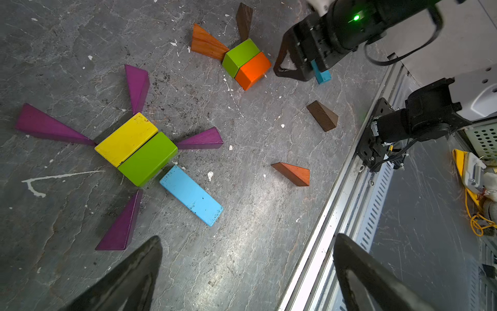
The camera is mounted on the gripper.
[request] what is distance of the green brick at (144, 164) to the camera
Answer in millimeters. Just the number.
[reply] 199
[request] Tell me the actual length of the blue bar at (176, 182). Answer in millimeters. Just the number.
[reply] 84
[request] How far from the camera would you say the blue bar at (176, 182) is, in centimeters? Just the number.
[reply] 22.2
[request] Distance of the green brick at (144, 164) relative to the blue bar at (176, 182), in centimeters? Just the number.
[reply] 4.3
